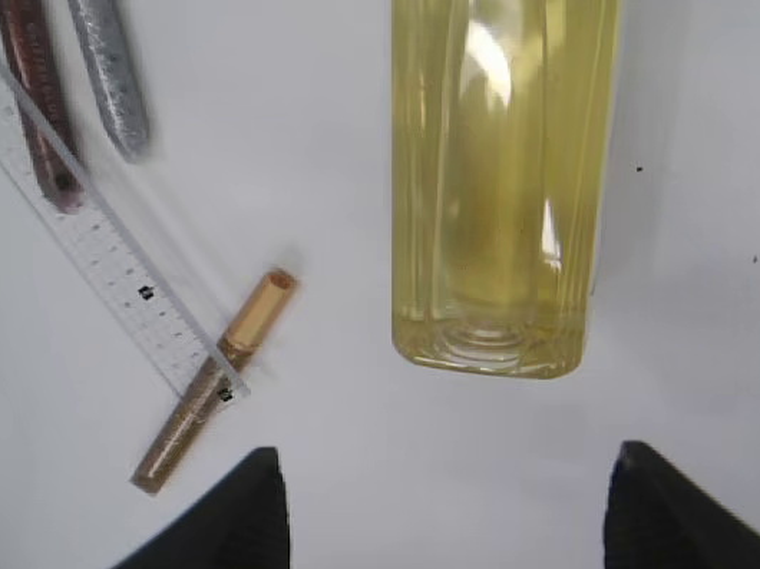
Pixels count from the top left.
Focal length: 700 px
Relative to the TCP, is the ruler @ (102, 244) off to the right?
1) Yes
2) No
2)
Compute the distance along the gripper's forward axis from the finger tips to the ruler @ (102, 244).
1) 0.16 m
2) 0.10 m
1)
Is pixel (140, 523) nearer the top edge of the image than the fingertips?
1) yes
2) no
2)
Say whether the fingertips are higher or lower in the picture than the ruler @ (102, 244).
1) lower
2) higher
1)
